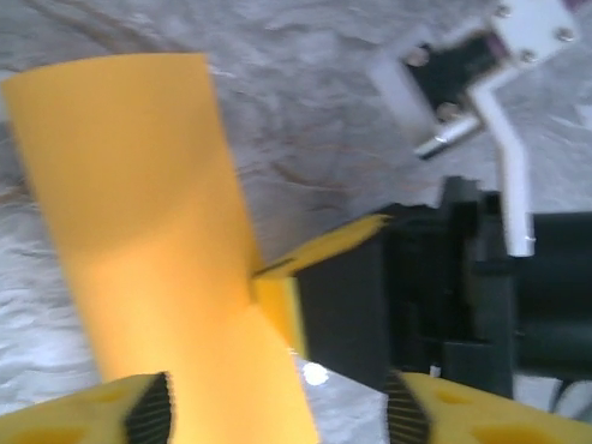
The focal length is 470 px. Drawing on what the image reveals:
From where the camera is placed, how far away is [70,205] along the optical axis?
6.32 inches

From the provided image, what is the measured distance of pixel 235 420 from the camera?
0.648 ft

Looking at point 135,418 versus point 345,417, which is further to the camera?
point 345,417

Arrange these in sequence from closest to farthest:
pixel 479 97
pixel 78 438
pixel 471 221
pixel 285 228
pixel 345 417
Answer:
pixel 78 438 < pixel 479 97 < pixel 471 221 < pixel 285 228 < pixel 345 417

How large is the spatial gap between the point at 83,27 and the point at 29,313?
10.8 cm

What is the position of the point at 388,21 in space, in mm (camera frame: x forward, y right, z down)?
(246, 48, -104)

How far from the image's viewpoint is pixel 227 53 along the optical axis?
7.91 inches

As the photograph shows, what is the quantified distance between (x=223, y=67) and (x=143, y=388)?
0.15 m

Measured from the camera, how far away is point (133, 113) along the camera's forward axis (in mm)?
166

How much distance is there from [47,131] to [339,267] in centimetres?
11.0

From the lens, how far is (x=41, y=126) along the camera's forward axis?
155 mm

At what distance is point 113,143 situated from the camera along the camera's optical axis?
0.16m

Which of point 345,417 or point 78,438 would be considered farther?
point 345,417

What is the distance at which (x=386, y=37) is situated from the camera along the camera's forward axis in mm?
245

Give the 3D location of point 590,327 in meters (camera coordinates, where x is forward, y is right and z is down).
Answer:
(0.143, 0.087, 0.031)

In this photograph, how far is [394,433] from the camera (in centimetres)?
9.0

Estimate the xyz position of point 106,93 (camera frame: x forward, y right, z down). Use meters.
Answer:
(0.160, -0.066, -0.045)

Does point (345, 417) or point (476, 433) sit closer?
point (476, 433)

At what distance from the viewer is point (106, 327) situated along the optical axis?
0.556 feet

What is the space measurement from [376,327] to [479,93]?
0.08 meters

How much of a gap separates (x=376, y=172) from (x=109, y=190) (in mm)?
136

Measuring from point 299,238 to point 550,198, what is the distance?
198 mm

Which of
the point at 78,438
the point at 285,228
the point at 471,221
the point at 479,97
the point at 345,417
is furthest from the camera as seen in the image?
the point at 345,417
